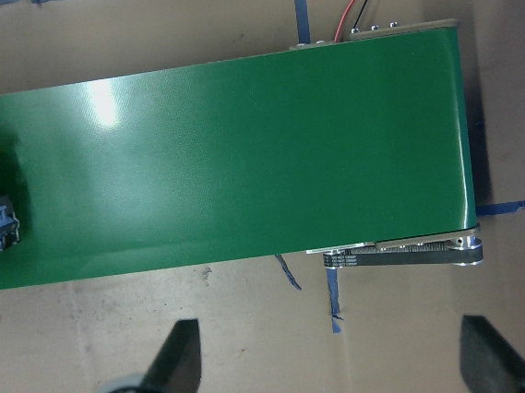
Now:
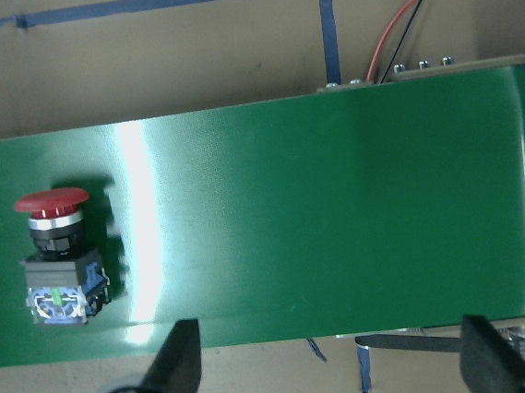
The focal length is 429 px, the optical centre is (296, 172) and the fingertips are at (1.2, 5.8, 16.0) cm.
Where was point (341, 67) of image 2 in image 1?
[312, 36]
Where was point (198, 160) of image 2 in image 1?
[174, 108]
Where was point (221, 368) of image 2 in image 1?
[210, 298]
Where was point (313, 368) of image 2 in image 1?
[289, 296]
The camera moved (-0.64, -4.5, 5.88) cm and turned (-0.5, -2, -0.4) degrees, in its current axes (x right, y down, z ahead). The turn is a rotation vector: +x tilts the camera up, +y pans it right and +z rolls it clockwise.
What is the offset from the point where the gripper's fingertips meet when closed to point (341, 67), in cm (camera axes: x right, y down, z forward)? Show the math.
Same point in image 1: (312, 36)
Lens distortion: small
Corrected for the turn = (312, 36) rotated by (0.5, 2, 0.4) degrees = (328, 32)
Disparity in y = 32 − 67 = -35 px
Pixels from centre = 32 − 172 = -140 px
Depth = (focal length × move down − pixels from centre × move ahead) / disparity = (429 × (-4.5) − (-140) × 5.88) / (-35) = (-1930.5 − (-823.2)) / (-35) = -1107.3 / (-35) = 31.6 cm
Right of the camera = (x − centre x) × depth / focal length = (341 − 296) × 31.6 / 429 = 3.3 cm
Down from the camera = (y − centre y) × depth / focal length = (67 − 172) × 31.6 / 429 = -7.7 cm
Offset = (right, down, depth) − fingertips = (3.3, -7.7, 31.6) − (1.2, 5.8, 16.0) = (2.1, -13.5, 15.6) cm
Would the fingertips close on that exact spot? no
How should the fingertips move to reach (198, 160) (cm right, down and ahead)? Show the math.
Same point in image 1: (174, 108)
Lens distortion: small
Corrected for the turn = (174, 108) rotated by (0.5, 2, 0.4) degrees = (190, 104)
Disparity in y = 104 − 160 = -56 px
Pixels from centre = 104 − 172 = -68 px
Depth = (focal length × move down − pixels from centre × move ahead) / disparity = (429 × (-4.5) − (-68) × 5.88) / (-56) = (-1930.5 − (-399.84)) / (-56) = -1530.66 / (-56) = 27.3 cm
Right of the camera = (x − centre x) × depth / focal length = (198 − 296) × 27.3 / 429 = -6.2 cm
Down from the camera = (y − centre y) × depth / focal length = (160 − 172) × 27.3 / 429 = -0.8 cm
Offset = (right, down, depth) − fingertips = (-6.2, -0.8, 27.3) − (1.2, 5.8, 16.0) = (-7.4, -6.6, 11.3) cm
Would the fingertips close on that exact spot? no
